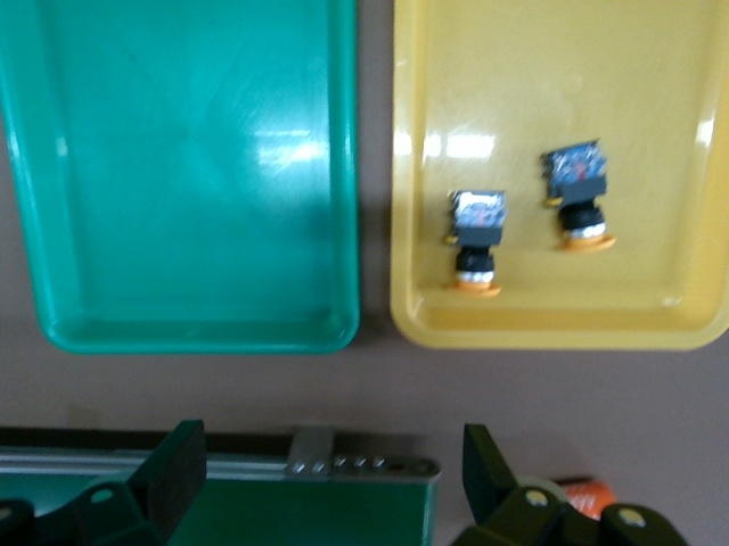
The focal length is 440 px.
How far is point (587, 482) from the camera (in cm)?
39.2
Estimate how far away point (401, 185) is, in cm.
31.9
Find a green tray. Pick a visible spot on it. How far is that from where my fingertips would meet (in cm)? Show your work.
Where the fingertips would meet: pixel (338, 435), depth ≈ 16.4 cm
Green tray: pixel (182, 171), depth ≈ 34.3 cm
Ahead = object depth − fingertip depth = 34.3 − 16.4 = 17.9 cm
Right of the fingertips ≈ -13.3 cm
Down from the fingertips ≈ -14.1 cm
Straight-line distance = √(ahead² + right² + down²) = √(17.9² + (-13.3)² + (-14.1)²) = 26.4 cm
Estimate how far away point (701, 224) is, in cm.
34.2
